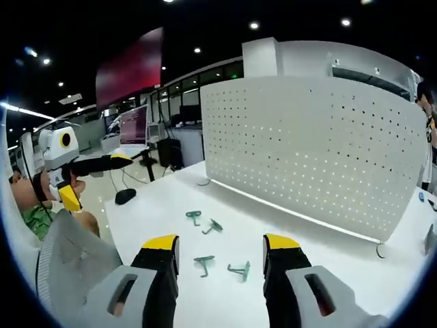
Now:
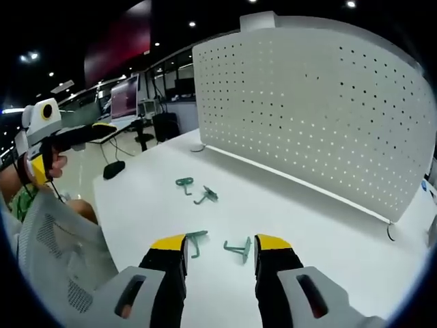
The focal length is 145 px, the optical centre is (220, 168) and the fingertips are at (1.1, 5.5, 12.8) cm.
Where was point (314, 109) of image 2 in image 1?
[309, 147]
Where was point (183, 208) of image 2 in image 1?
[192, 237]
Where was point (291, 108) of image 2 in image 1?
[288, 146]
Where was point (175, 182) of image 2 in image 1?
[185, 214]
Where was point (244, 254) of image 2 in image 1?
[244, 274]
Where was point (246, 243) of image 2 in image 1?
[246, 265]
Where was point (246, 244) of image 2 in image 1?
[246, 266]
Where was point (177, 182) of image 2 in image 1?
[187, 214]
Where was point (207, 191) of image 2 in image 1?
[213, 223]
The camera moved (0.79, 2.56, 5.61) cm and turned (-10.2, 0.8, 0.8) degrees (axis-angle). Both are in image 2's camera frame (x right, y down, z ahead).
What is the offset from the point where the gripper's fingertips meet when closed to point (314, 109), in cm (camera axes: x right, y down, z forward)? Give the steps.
In image 1: (309, 147)
Lens distortion: too large to triangulate
Depth by eye ≈ 22.8 cm
Right of the camera ≈ 18.8 cm
Down from the camera ≈ -11.9 cm
Offset = (right, down, depth) - fingertips = (18.8, -11.9, 22.8) - (1.1, 5.5, 12.8) = (17.7, -17.4, 10.0) cm
Between the fingers? no
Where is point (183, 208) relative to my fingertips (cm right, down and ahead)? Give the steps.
In image 1: (192, 237)
Lens distortion: small
With the camera's turn undone = (192, 237) rotated by (10.2, -0.8, -0.8) degrees = (192, 208)
Shift in x = 192 - 183 = 9 px, too small to triangulate
Depth by eye ≈ 28.7 cm
Right of the camera ≈ -7.8 cm
Down from the camera ≈ 8.2 cm
Offset = (right, down, depth) - fingertips = (-7.8, 8.2, 28.7) - (1.1, 5.5, 12.8) = (-8.9, 2.7, 15.9) cm
Between the fingers? no
